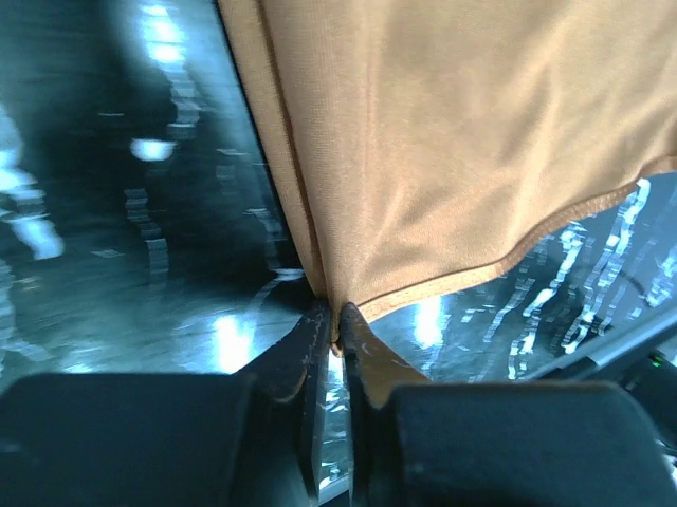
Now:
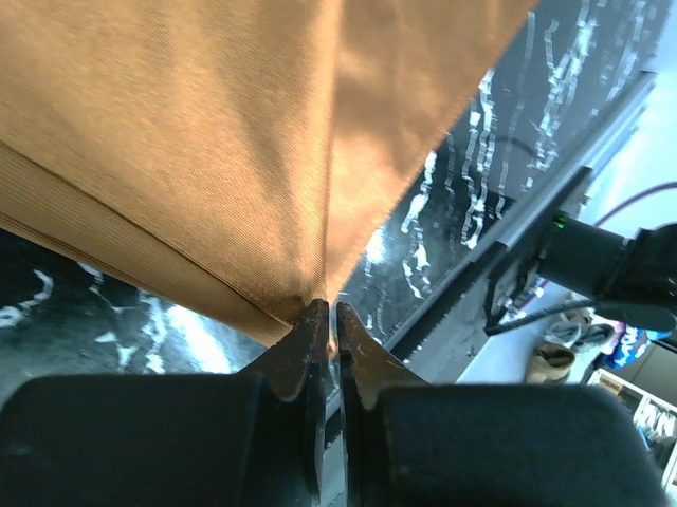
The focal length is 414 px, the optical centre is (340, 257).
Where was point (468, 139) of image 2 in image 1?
[599, 256]
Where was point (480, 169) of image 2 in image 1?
[601, 285]
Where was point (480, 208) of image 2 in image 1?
[588, 319]
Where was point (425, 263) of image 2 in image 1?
[529, 350]
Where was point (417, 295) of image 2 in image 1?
[510, 377]
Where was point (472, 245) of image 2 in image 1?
[569, 350]
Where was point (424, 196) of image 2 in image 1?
[551, 292]
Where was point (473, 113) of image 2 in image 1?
[612, 236]
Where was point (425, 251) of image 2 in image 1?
[533, 340]
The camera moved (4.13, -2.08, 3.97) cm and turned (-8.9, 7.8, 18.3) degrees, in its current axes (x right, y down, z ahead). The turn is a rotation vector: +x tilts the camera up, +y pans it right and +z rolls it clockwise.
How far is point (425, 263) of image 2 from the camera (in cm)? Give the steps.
Match in image 1: (529, 350)
Lens distortion: small
With the camera's turn undone = (529, 350) rotated by (8.9, -7.8, -18.3) degrees = (472, 231)
Shift in x = 472 - 425 = 47 px
Pixels from centre = 472 - 340 = 132 px
Depth = (focal length * move right - pixels from centre * move ahead) / shift = (414 * 4.13 - 132 * 3.97) / 47 = (1709.82 - 524.04) / 47 = 1185.78 / 47 = 25.2 cm
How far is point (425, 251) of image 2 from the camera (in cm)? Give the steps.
Match in image 1: (533, 340)
Lens distortion: small
With the camera's turn undone = (533, 340) rotated by (8.9, -7.8, -18.3) degrees = (473, 221)
Shift in x = 473 - 425 = 48 px
Pixels from centre = 473 - 340 = 133 px
Depth = (focal length * move right - pixels from centre * move ahead) / shift = (414 * 4.13 - 133 * 3.97) / 48 = (1709.82 - 528.01) / 48 = 1181.81 / 48 = 24.6 cm
